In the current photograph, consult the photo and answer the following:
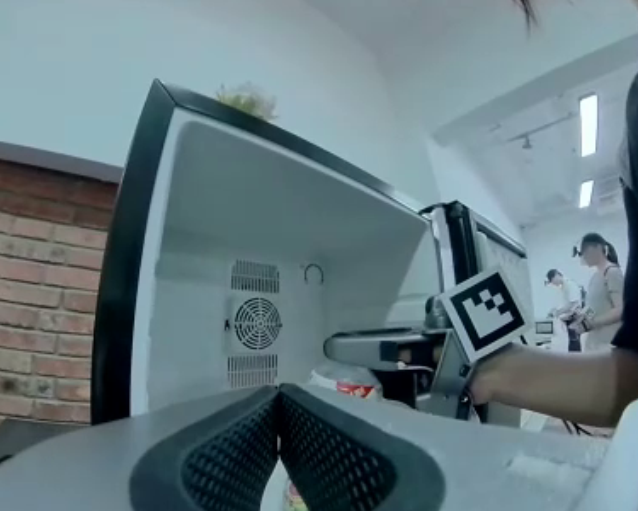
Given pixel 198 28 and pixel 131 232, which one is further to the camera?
pixel 198 28

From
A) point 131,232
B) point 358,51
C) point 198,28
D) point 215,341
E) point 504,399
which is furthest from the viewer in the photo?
point 358,51

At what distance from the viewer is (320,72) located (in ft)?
4.048

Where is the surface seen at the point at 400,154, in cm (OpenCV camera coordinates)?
(49.1, -59.4, 145.8)

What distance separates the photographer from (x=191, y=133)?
0.176 metres

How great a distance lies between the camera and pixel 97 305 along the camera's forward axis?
10.9cm

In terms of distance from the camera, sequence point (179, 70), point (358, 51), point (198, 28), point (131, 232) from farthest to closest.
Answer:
point (358, 51), point (198, 28), point (179, 70), point (131, 232)

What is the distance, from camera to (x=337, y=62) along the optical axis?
1.390m

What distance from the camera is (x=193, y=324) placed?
0.330m

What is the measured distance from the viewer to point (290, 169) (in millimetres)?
242

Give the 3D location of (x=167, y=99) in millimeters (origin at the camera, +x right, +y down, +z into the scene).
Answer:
(-111, -120, 156)

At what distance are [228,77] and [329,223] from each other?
867 mm

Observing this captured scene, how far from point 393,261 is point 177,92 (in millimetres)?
381

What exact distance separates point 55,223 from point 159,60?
2.087 feet

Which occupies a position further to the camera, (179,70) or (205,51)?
(205,51)

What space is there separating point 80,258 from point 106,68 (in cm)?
59.2

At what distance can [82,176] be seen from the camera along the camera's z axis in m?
0.527

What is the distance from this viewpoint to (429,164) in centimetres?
131.5

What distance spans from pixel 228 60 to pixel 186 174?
0.973m

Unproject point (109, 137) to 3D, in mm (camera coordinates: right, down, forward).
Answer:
(-558, -329, 526)

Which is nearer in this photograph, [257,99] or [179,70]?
[257,99]

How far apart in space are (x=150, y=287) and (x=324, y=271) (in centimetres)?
40.0

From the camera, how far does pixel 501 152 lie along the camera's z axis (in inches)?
109.42
